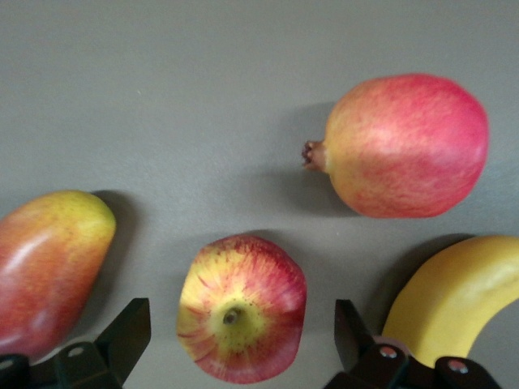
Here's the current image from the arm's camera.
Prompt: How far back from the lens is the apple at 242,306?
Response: 0.145 m, roughly.

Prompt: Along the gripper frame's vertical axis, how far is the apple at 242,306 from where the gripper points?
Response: The apple at 242,306 is 0.013 m up.

